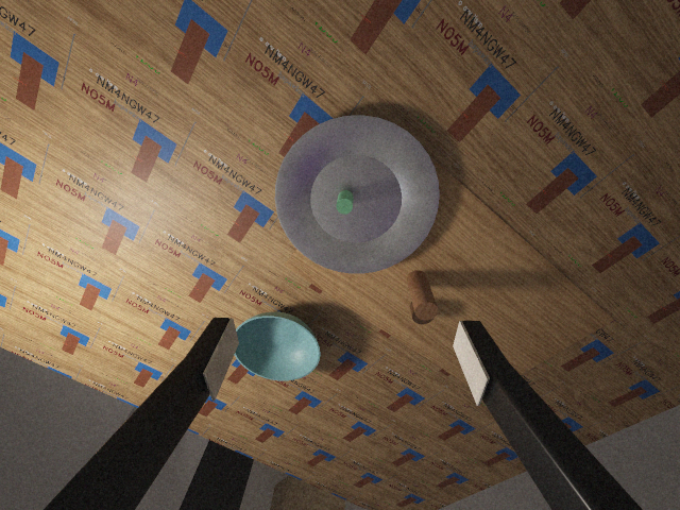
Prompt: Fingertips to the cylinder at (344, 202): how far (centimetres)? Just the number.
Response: 27.6

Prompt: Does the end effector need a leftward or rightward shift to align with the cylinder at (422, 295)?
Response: right

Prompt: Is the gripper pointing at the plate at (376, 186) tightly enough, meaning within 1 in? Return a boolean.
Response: false

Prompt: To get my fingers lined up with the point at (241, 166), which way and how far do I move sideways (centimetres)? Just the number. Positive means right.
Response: -14.4

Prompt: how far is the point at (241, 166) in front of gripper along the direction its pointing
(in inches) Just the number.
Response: 12.6

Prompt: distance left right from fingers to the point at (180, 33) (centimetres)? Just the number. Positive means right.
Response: -19.1

